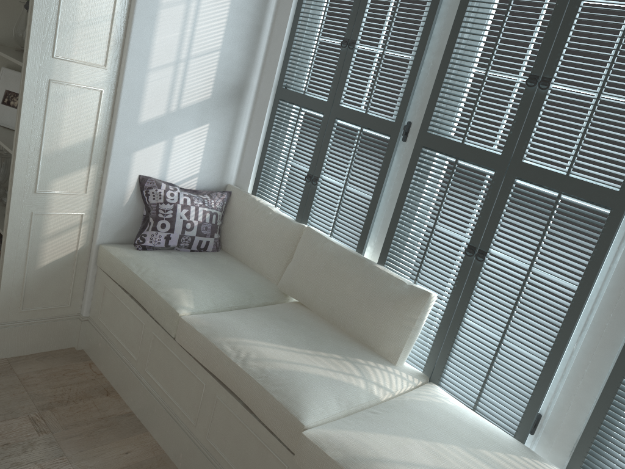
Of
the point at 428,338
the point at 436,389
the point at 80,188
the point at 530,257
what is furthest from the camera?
the point at 80,188

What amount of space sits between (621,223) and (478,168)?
23.2 inches

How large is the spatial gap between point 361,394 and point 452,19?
61.4 inches

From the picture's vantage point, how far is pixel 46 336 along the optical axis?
2763 mm

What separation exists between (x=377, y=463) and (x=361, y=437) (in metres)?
0.12

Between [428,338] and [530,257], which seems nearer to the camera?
[530,257]

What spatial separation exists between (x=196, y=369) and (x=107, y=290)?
814mm

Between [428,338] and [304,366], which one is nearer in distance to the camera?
[304,366]

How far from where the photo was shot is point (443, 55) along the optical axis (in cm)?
222

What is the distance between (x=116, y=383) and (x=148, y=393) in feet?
1.01

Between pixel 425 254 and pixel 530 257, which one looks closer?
pixel 530 257

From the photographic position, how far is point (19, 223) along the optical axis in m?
2.47

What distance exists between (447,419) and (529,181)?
92 centimetres

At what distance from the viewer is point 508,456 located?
182 centimetres

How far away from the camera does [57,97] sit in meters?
2.38

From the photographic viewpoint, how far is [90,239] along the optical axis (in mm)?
2738

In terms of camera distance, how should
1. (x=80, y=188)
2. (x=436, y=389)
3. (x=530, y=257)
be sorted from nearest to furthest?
(x=530, y=257) < (x=436, y=389) < (x=80, y=188)

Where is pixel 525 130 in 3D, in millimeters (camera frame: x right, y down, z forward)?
(785, -383, 1993)

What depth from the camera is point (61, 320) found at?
280 cm

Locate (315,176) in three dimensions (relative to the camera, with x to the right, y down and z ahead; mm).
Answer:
(17, -294, 2730)

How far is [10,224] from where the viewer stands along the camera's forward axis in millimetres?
2443

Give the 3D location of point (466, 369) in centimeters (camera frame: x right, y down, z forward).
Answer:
(62, 54, 218)

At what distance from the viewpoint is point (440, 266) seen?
2.25 metres
